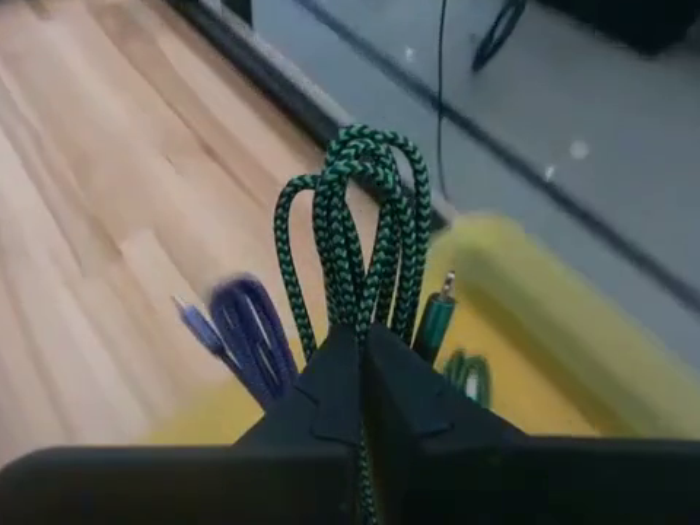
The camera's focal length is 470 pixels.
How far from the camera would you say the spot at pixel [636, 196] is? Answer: About 1.61 m.
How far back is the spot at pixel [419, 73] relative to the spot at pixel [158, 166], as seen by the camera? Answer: About 1.51 m.
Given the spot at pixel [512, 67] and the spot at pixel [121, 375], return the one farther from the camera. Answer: The spot at pixel [512, 67].
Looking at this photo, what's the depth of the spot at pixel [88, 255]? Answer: About 0.28 m.
